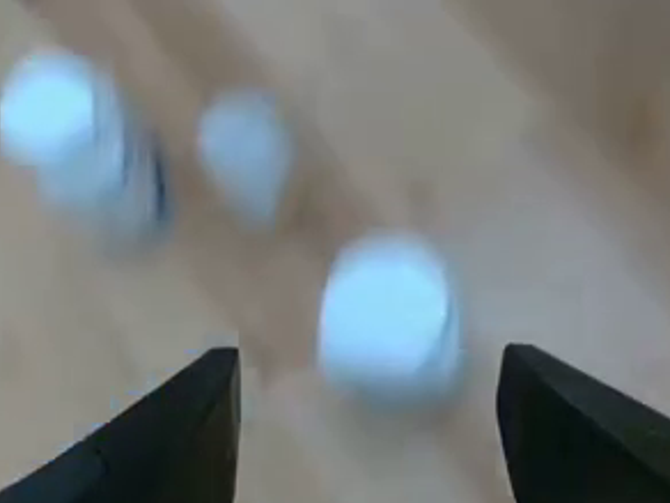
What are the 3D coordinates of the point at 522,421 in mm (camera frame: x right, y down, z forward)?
(24, 22, 96)

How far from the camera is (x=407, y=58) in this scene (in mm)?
353

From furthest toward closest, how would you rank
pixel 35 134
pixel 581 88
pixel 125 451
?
pixel 581 88, pixel 35 134, pixel 125 451

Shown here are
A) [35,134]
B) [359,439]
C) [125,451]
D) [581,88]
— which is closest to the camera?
[125,451]

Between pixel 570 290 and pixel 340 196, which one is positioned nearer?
pixel 570 290

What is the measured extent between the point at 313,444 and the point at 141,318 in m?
0.10

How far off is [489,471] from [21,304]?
0.22 metres

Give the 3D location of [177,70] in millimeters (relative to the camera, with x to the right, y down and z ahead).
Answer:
(-80, -91, 372)

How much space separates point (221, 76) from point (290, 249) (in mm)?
99

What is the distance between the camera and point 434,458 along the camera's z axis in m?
0.30

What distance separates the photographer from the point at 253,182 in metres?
0.29

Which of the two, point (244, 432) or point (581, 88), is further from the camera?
point (581, 88)

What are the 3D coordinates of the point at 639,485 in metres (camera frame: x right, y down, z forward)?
(0.028, 0.022, 0.070)

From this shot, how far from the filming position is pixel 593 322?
0.996ft

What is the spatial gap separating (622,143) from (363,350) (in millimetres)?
168

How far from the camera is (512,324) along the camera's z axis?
308 mm

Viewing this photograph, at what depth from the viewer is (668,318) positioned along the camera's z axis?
0.30 m

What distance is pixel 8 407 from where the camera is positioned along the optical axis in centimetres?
33.0

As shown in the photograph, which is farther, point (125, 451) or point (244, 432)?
point (244, 432)

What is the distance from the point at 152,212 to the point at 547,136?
0.18 m

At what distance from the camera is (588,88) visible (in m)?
0.34

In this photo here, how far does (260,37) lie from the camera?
370mm

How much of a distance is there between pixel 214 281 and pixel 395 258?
0.401ft
